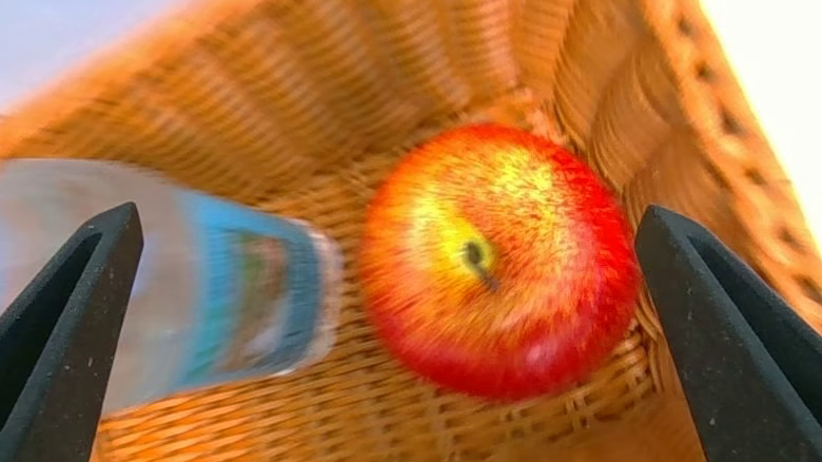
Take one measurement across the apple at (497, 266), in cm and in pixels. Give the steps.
True size ≈ 8.3 cm
Opposite edges: (386, 178), (607, 353)
Size in the image = √((607 - 386)² + (353 - 178)²) = 282 px
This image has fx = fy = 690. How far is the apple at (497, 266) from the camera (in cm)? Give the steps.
Depth = focal length · true size / size in the image = 690 · 8.3 / 282 = 20.3 cm
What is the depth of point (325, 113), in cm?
25.8
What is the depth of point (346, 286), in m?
0.28
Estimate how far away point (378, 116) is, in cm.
26.7
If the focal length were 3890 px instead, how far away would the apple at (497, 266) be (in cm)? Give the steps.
Depth = focal length · true size / size in the image = 3890 · 8.3 / 282 = 114.5 cm
